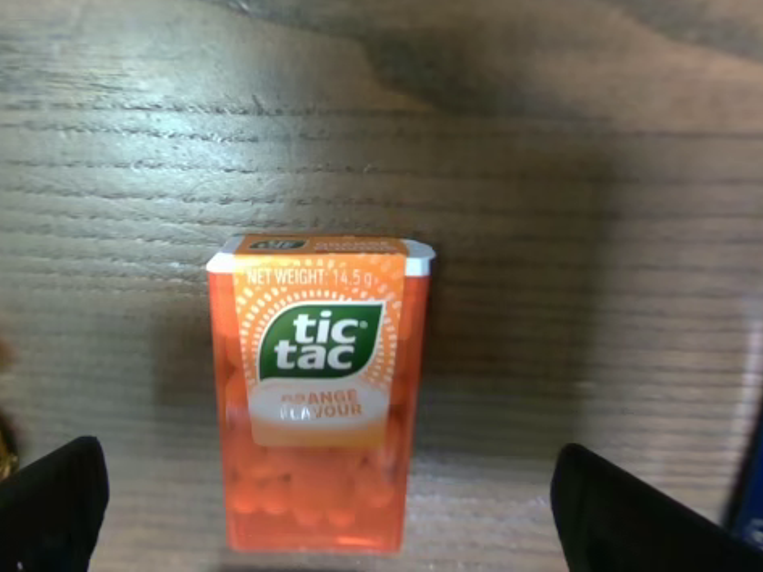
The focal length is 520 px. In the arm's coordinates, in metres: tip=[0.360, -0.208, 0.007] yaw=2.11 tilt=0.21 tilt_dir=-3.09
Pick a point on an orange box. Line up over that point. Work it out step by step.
Orange box: pixel (316, 295)
Where the gripper would land: (319, 476)
Offset right in the picture ≈ -0.001 m
Offset up in the picture ≈ 0.035 m
Picture right, in the arm's axes = (cos(yaw), sin(yaw)) = (cos(2.11), sin(2.11)) = (-0.513, 0.858)
Picture up, in the arm's axes = (-sin(yaw), cos(yaw)) = (-0.858, -0.513)
Move = offset right · picture right + offset up · picture up = -0.001 · (-0.513, 0.858) + 0.035 · (-0.858, -0.513) = (-0.030, -0.019) m
New position = tip + move = (0.360, -0.208) + (-0.030, -0.019) = (0.330, -0.227) m
Length of the move = √((-0.030)² + (-0.019)²) = 0.036 m
Already lined up (within 0.02 m)? 0.036 ≥ 0.02, so no
